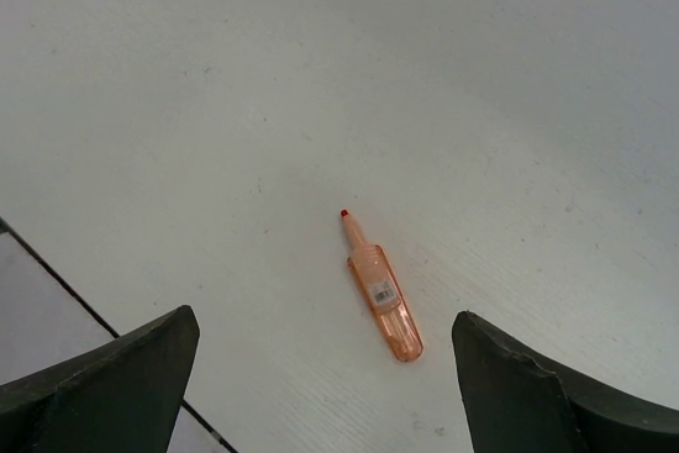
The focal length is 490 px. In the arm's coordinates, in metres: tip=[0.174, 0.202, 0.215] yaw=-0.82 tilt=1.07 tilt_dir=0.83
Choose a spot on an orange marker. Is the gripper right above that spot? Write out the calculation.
Orange marker: at (369, 264)
Going straight down, the gripper lands at: (374, 341)
Offset right in the image: about -0.003 m
Offset up in the image: about 0.053 m
Image right, in the arm's axes = (cos(yaw), sin(yaw)) = (cos(-0.82), sin(-0.82)) = (0.682, -0.731)
Image up, in the arm's axes = (-sin(yaw), cos(yaw)) = (0.731, 0.682)
Move = offset right * image right + offset up * image up = -0.003 * (0.682, -0.731) + 0.053 * (0.731, 0.682) = (0.037, 0.038) m
Target = tip + move = (0.174, 0.202) + (0.037, 0.038) = (0.211, 0.240) m
Distance to move = sqrt(0.037^2 + 0.038^2) = 0.053 m
Lined up (within 0.02 m)? 0.053 >= 0.02, so no
